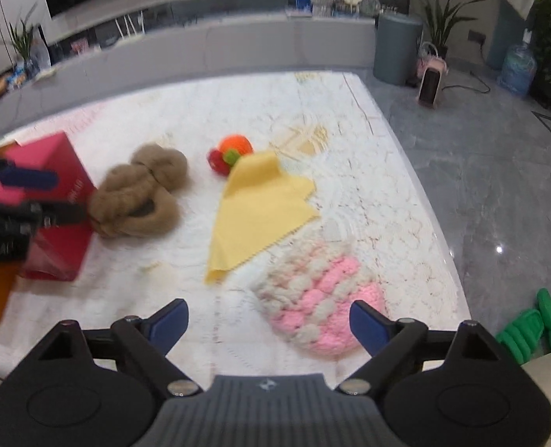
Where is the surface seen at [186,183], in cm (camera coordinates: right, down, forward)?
(-10.6, -4.8, 33.6)

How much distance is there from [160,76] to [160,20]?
40.8 centimetres

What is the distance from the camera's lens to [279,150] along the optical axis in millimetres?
365

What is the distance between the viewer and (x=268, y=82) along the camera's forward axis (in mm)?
503

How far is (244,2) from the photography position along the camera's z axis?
142.0 cm

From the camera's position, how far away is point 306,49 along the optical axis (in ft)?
4.75

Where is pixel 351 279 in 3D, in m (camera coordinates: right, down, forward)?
(0.058, 0.043, 0.216)

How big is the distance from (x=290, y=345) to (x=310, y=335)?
0.088ft

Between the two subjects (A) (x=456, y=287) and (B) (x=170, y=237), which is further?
(B) (x=170, y=237)

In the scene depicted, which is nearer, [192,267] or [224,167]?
[192,267]

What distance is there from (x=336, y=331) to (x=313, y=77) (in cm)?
48.1

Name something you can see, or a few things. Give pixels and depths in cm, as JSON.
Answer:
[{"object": "table", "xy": [384, 189], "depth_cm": 31.3}]

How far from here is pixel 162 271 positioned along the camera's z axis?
26.1cm

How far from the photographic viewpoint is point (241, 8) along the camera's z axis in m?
1.45

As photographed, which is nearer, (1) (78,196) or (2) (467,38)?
(1) (78,196)

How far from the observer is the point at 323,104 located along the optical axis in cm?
44.1

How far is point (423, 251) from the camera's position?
25.8 centimetres

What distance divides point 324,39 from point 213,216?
1548 millimetres
